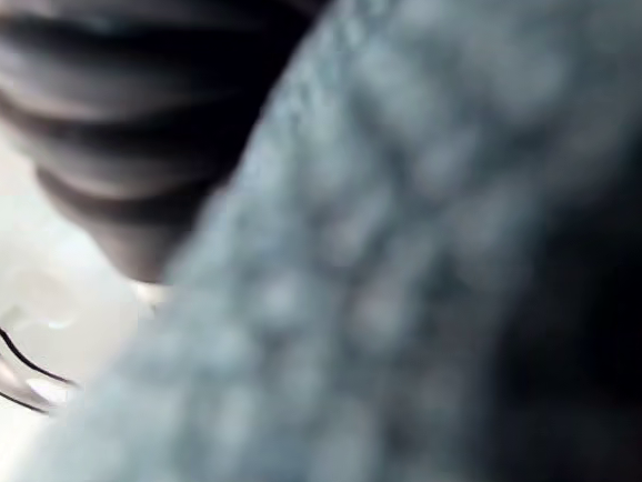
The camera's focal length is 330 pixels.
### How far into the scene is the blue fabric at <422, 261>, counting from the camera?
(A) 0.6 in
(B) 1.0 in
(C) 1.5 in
(C)

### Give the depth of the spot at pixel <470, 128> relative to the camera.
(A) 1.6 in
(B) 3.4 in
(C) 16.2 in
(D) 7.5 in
(A)

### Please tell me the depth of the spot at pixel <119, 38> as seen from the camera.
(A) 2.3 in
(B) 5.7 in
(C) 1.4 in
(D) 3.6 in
(A)

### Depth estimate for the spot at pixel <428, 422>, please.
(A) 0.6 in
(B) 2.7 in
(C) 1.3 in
(C)

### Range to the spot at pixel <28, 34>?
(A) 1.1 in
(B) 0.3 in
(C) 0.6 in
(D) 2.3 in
(D)

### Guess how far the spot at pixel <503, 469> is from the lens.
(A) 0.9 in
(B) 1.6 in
(B)

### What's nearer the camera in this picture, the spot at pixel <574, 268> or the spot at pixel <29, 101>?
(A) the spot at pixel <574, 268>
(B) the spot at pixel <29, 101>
(A)

